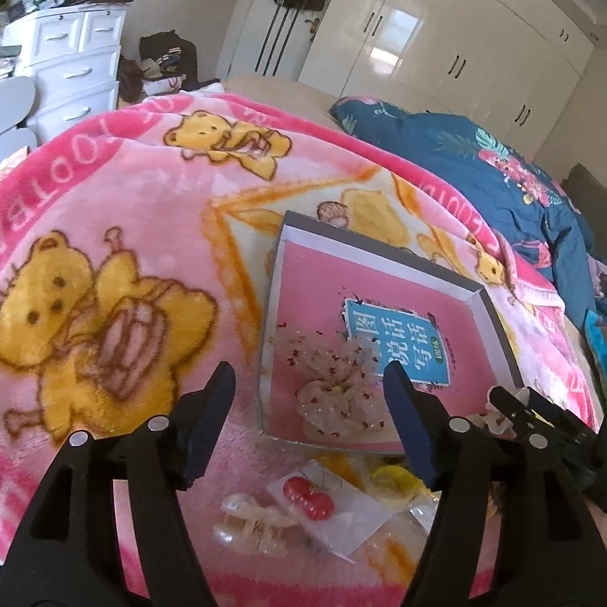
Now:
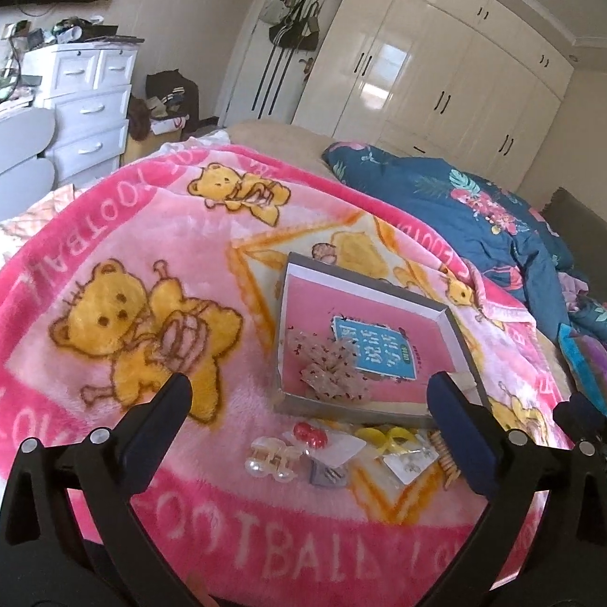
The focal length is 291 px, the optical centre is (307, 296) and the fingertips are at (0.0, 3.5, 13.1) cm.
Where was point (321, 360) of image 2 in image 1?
[328, 373]
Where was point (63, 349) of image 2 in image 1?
out of view
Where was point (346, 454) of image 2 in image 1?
[362, 530]
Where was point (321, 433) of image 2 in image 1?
[325, 497]
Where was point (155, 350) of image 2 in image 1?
[89, 359]
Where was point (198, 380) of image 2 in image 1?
[146, 404]
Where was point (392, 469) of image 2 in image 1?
[421, 521]
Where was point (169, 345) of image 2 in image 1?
[111, 349]
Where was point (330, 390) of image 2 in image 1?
[339, 428]
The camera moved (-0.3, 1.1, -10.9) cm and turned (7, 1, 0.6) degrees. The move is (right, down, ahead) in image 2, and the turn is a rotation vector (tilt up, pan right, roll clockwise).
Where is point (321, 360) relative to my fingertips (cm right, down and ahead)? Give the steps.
Match in image 1: (328, 373)
Lens distortion: small
Corrected for the turn = (328, 373) rotated by (-7, -1, -0.6) degrees = (325, 412)
Shift in y = 412 − 360 = 52 px
Pixels from centre = 412 − 296 = 116 px
Depth = (focal length × move down − pixels from centre × move ahead) ÷ shift = (291 × 1.1 − 116 × (-10.9)) ÷ 52 = (320.1 − (-1264.4)) ÷ 52 = 1584.5 ÷ 52 = 30.5 cm
Right of the camera = (x − centre x) × depth ÷ focal length = (321 − 307) × 30.5 ÷ 291 = 1.5 cm
Down from the camera = (y − centre y) × depth ÷ focal length = (360 − 296) × 30.5 ÷ 291 = 6.7 cm
Offset = (right, down, depth) − fingertips = (1.5, 6.7, 30.5) − (0.0, 3.5, 13.1) = (1.5, 3.2, 17.4) cm
If I closed now, would that point be between the fingertips? no
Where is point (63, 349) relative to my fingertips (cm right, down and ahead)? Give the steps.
Match in image 1: out of view, so can't triangulate
Depth by eye ≈ 20.6 cm
Right of the camera ≈ -24.0 cm
Down from the camera ≈ 5.2 cm
Offset = (right, down, depth) − fingertips = (-24.0, 5.2, 20.6) − (0.0, 3.5, 13.1) = (-24.0, 1.7, 7.5) cm
If I closed now, would that point be between the fingertips? no
